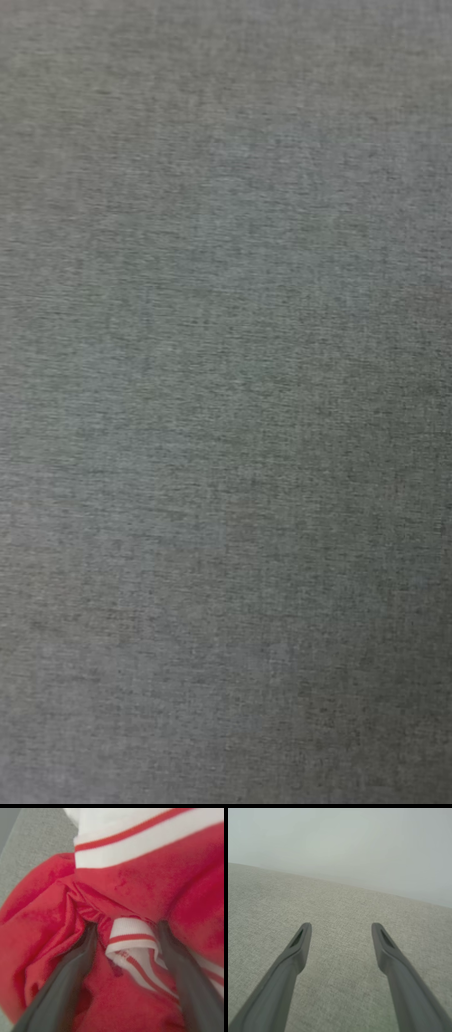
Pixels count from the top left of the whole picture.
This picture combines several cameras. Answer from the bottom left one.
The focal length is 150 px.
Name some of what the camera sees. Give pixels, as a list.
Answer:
- garment [217,885]

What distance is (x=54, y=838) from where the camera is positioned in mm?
148

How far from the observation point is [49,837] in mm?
150

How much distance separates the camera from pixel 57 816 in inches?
5.95

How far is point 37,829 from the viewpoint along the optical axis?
158mm
